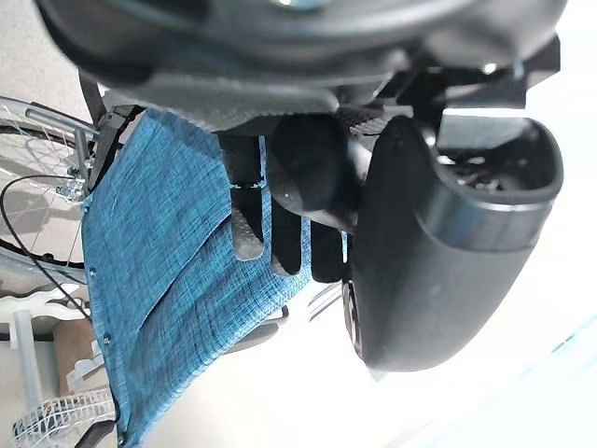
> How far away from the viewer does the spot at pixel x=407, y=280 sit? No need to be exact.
6 centimetres
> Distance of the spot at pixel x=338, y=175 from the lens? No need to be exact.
8 centimetres
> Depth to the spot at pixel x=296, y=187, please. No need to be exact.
8 centimetres
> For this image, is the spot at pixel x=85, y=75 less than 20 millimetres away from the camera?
Nope
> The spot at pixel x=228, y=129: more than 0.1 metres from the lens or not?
Nope
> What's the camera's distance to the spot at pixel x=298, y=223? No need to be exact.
14 centimetres
